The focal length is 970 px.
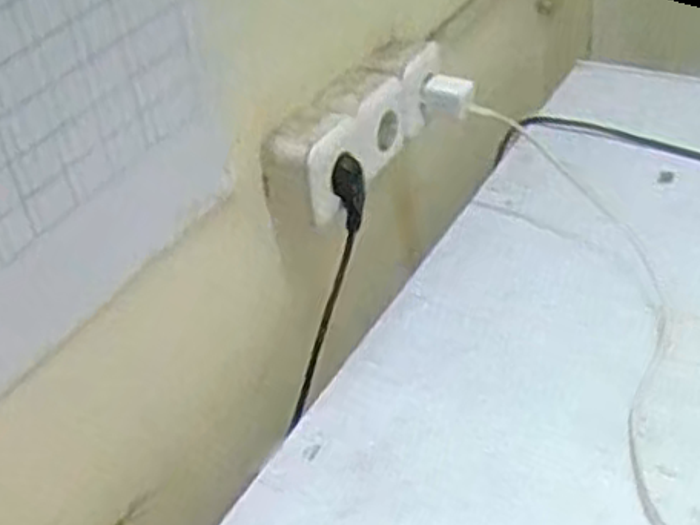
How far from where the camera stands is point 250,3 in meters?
0.755

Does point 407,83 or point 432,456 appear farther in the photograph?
point 407,83

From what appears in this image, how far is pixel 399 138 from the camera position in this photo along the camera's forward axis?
3.026 ft

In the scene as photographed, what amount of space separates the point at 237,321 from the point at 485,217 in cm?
28.7

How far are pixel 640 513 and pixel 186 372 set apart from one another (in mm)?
366

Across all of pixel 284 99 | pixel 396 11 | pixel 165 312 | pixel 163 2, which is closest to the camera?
pixel 163 2

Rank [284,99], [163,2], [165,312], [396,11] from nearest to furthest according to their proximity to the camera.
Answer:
1. [163,2]
2. [165,312]
3. [284,99]
4. [396,11]

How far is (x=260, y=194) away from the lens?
32.47 inches

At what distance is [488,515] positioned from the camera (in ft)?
2.398

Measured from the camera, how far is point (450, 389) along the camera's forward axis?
829 mm

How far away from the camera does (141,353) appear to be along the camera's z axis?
0.741 metres

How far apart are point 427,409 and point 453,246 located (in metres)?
0.199

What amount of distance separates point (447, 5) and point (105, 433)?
0.601m

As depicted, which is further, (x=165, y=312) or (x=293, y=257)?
(x=293, y=257)

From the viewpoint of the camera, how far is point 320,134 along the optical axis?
0.812 m

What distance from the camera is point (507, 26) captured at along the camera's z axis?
1346 mm

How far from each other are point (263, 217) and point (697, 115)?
1.859ft

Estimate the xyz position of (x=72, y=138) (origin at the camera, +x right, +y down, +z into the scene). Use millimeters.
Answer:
(-177, -79, 628)

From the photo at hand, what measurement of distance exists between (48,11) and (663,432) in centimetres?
53.7

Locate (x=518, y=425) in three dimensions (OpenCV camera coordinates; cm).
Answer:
(13.8, 13.4, 79.4)

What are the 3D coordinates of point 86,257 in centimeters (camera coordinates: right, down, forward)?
(-17.9, -0.4, 66.8)

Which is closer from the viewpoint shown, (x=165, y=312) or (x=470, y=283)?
(x=165, y=312)

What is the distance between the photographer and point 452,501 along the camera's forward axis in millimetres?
748
